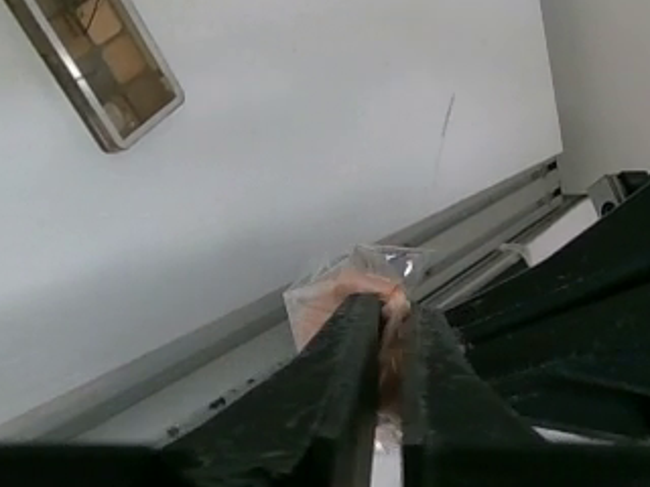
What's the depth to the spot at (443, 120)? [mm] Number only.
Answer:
634
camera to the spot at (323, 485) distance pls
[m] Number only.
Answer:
0.069
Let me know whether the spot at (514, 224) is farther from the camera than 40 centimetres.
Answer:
Yes.
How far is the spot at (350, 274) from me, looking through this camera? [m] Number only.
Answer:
0.160
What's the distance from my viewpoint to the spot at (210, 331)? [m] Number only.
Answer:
0.437
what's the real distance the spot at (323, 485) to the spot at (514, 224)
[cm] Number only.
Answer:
69.8
